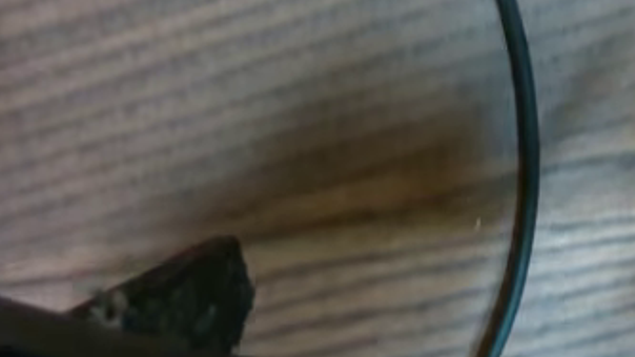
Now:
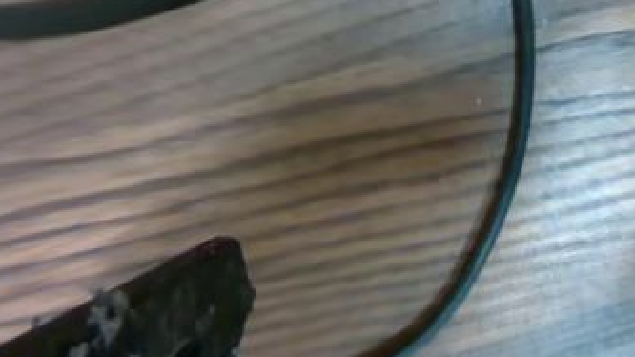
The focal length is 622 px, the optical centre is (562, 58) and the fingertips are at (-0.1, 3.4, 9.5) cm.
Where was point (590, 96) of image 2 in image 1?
[595, 221]
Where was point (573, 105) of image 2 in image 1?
[577, 231]
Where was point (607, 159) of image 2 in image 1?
[612, 289]
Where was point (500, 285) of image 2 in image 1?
out of view
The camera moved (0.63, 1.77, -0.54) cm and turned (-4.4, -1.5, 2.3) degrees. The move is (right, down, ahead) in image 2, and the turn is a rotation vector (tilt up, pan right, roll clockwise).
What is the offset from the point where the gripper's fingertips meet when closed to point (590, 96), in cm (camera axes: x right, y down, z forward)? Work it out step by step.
Same point in image 1: (595, 221)
Lens distortion: small
Without the rotation = (595, 221) rotated by (4.4, 1.5, -2.3) degrees = (616, 169)
Shift in y = 169 - 96 = 73 px
Pixels from centre = 169 - 58 = 111 px
Depth = (focal length × move down - pixels from centre × move ahead) / shift = (622 × 1.77 - 111 × (-0.54)) / 73 = (1100.94 - (-59.94)) / 73 = 1160.88 / 73 = 15.9 cm
Right of the camera = (x - centre x) × depth / focal length = (590 - 562) × 15.9 / 622 = 0.7 cm
Down from the camera = (y - centre y) × depth / focal length = (96 - 58) × 15.9 / 622 = 1.0 cm
From the fingertips = (right, down, depth) - fingertips = (0.7, 1.0, 15.9) - (-0.1, 3.4, 9.5) = (0.8, -2.4, 6.4) cm
Would closing now pinch that exact spot? no
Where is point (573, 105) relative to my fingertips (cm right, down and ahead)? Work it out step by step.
Same point in image 1: (577, 231)
Lens distortion: small
Without the rotation = (577, 231) rotated by (4.4, 1.5, -2.3) degrees = (599, 180)
Shift in y = 180 - 105 = 75 px
Pixels from centre = 180 - 58 = 122 px
Depth = (focal length × move down - pixels from centre × move ahead) / shift = (622 × 1.77 - 122 × (-0.54)) / 75 = (1100.94 - (-65.88)) / 75 = 1166.82 / 75 = 15.6 cm
Right of the camera = (x - centre x) × depth / focal length = (573 - 562) × 15.6 / 622 = 0.3 cm
Down from the camera = (y - centre y) × depth / focal length = (105 - 58) × 15.6 / 622 = 1.2 cm
From the fingertips = (right, down, depth) - fingertips = (0.3, 1.2, 15.6) - (-0.1, 3.4, 9.5) = (0.4, -2.2, 6.1) cm
Would closing now pinch that exact spot? no
